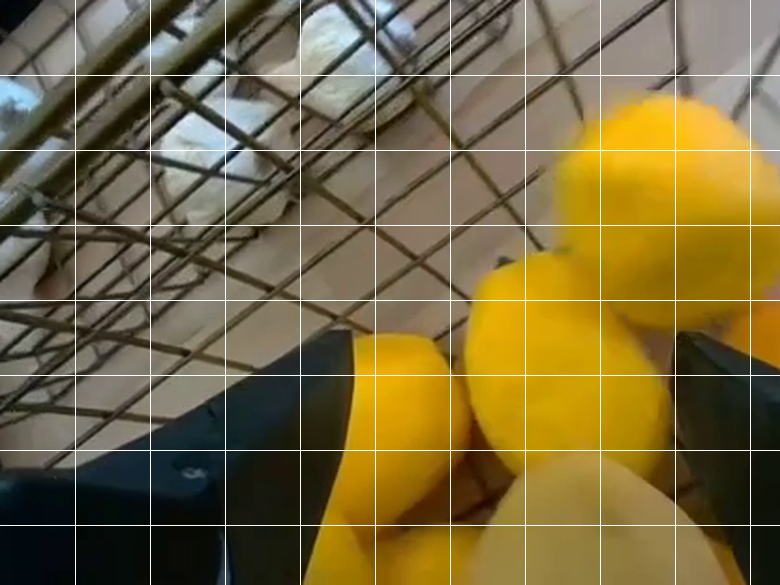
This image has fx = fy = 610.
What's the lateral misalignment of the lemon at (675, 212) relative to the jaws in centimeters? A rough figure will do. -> right by 4cm
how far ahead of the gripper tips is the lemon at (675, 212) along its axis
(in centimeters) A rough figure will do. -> 4cm
